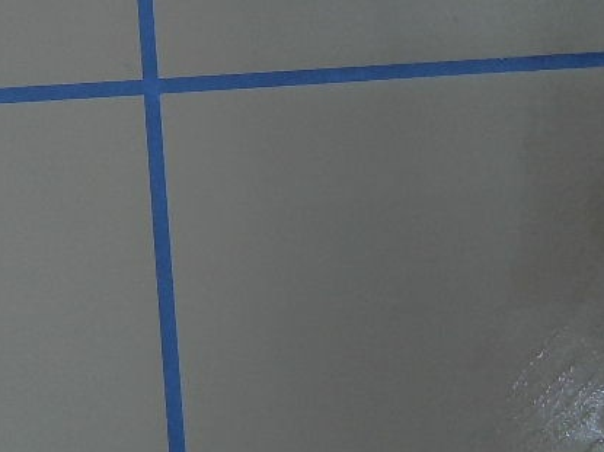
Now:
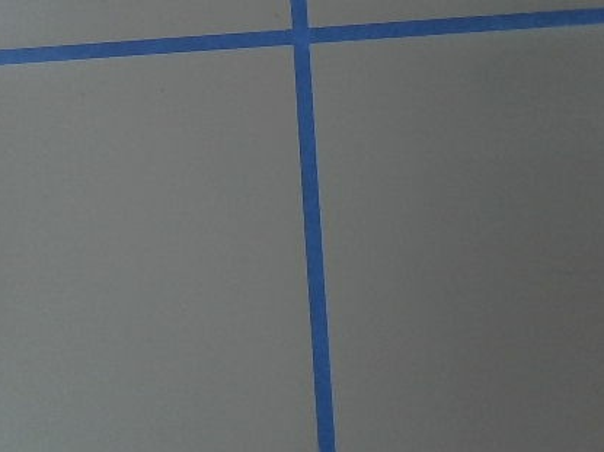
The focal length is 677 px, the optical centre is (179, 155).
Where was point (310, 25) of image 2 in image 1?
[160, 76]
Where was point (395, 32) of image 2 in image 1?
[240, 84]
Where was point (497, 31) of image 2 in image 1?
[333, 83]
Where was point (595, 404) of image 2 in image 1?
[428, 433]
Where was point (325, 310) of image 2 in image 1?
[178, 357]
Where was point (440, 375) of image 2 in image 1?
[287, 415]
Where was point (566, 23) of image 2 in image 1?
[394, 77]
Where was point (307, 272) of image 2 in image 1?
[160, 320]
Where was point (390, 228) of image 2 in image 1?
[239, 273]
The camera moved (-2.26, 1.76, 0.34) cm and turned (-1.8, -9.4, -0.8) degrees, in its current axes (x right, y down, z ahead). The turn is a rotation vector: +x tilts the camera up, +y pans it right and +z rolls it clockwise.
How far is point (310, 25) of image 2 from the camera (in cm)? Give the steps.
Match in image 1: (160, 76)
Lens distortion: small
Without the rotation = (160, 76) rotated by (1.8, 9.4, 0.8) degrees = (273, 54)
Parallax in x = 273 − 310 = -37 px
Pixels from centre = 273 − 179 = 94 px
Depth = (focal length × move right − pixels from centre × move ahead) ÷ parallax = (677 × (-2.26) − 94 × 0.34) ÷ (-37) = (-1530.02 − 31.96) ÷ (-37) = -1561.98 ÷ (-37) = 42.2 cm
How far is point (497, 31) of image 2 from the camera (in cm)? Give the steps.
Match in image 1: (333, 83)
Lens distortion: small
Without the rotation = (333, 83) rotated by (1.8, 9.4, 0.8) degrees = (458, 60)
Parallax in x = 458 − 497 = -39 px
Pixels from centre = 458 − 179 = 279 px
Depth = (focal length × move right − pixels from centre × move ahead) ÷ parallax = (677 × (-2.26) − 279 × 0.34) ÷ (-39) = (-1530.02 − 94.86) ÷ (-39) = -1624.88 ÷ (-39) = 41.7 cm
